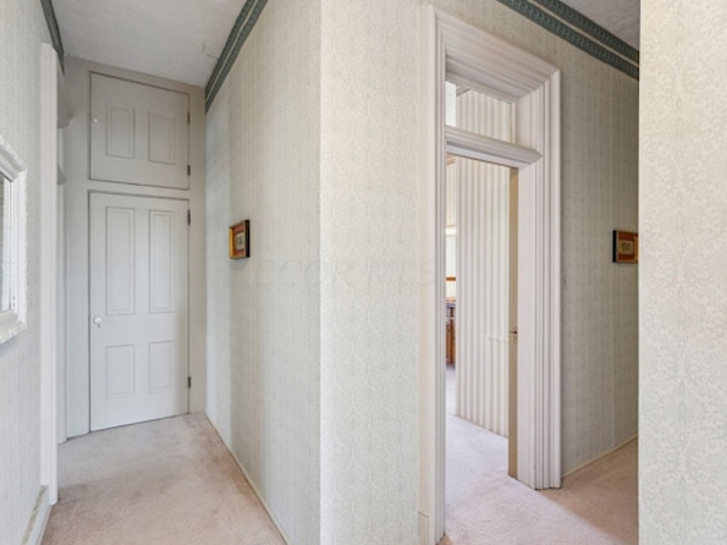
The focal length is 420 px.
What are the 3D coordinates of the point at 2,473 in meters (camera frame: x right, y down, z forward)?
(-1.27, 0.71, 1.42)

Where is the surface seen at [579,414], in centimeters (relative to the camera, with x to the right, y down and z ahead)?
(133, 88, 267)

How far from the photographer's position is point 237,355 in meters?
2.67

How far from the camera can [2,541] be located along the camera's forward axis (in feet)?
4.57

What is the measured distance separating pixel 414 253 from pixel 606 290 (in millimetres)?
1677

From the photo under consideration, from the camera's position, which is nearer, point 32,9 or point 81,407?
point 32,9

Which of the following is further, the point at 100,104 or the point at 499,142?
the point at 100,104

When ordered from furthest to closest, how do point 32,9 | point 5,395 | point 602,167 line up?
point 602,167 → point 32,9 → point 5,395

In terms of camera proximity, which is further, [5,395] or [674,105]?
[5,395]

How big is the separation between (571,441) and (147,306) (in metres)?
3.23

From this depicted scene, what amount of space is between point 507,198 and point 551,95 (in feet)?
2.79

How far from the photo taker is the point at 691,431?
41.5 inches

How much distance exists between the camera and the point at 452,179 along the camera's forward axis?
5104 millimetres

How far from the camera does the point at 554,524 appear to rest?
82.7 inches

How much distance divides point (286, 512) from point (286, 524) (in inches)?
2.1

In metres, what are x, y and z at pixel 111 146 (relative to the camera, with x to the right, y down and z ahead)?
(-1.98, -0.99, 3.20)

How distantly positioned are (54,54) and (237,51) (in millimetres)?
1013

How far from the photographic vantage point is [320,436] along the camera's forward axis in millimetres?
1629

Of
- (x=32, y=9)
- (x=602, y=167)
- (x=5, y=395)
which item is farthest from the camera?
(x=602, y=167)

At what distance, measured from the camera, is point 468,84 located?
2.20m

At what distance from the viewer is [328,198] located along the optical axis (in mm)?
1623

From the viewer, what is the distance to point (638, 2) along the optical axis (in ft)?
8.12

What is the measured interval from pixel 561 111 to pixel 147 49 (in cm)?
282
